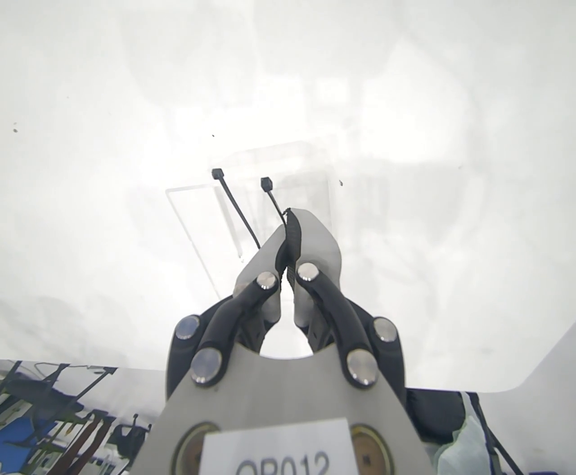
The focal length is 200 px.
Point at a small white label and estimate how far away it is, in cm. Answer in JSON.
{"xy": [318, 447], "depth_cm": 4.4}
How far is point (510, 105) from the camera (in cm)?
10.5
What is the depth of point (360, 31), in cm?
9.8
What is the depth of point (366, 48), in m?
0.101
